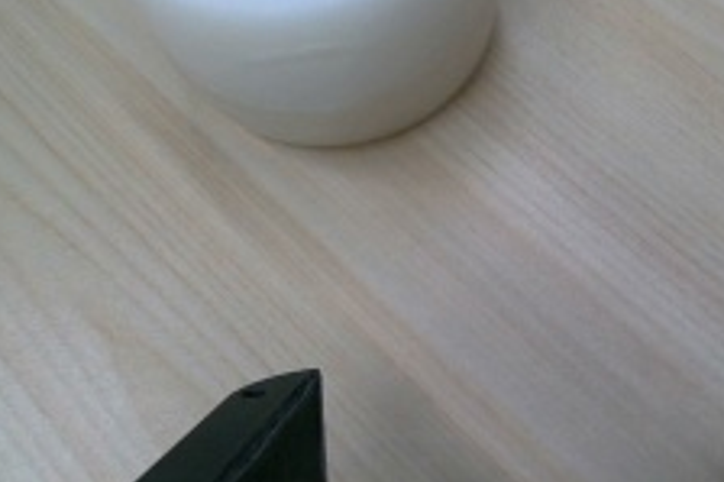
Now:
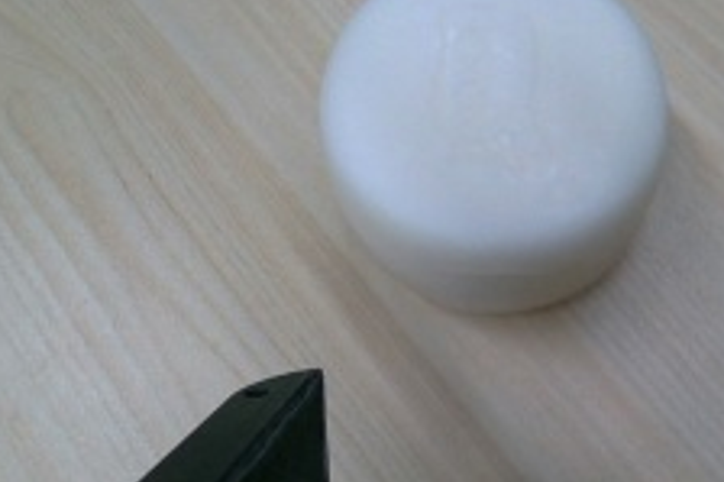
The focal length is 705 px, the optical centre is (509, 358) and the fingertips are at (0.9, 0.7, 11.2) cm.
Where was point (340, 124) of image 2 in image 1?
out of view
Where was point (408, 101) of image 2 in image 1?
out of view
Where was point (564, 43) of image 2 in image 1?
out of view
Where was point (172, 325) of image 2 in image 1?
[2, 207]
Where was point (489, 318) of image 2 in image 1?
[339, 151]
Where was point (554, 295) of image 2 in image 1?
[406, 117]
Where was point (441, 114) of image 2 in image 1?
out of view
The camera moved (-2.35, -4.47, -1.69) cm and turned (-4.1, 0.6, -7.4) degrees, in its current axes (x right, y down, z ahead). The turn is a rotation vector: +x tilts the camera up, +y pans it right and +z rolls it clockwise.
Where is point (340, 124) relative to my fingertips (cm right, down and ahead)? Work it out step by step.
In image 1: out of view, so can't triangulate
Depth ≈ 12.3 cm
Right of the camera = (x − centre x) × depth ÷ focal length = (340 − 509) × 12.3 ÷ 705 = -2.9 cm
Down from the camera = (y − centre y) × depth ÷ focal length = (124 − 358) × 12.3 ÷ 705 = -4.1 cm
From the fingertips = (right, down, depth) − fingertips = (-2.9, -4.1, 12.3) − (0.9, 0.7, 11.2) = (-3.8, -4.8, 1.1) cm
Between the fingers? no
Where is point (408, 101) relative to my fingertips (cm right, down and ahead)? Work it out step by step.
In image 1: out of view, so can't triangulate
Depth ≈ 12.2 cm
Right of the camera = (x − centre x) × depth ÷ focal length = (408 − 509) × 12.2 ÷ 705 = -1.7 cm
Down from the camera = (y − centre y) × depth ÷ focal length = (101 − 358) × 12.2 ÷ 705 = -4.4 cm
From the fingertips = (right, down, depth) − fingertips = (-1.7, -4.4, 12.2) − (0.9, 0.7, 11.2) = (-2.6, -5.1, 1.0) cm
Between the fingers? no
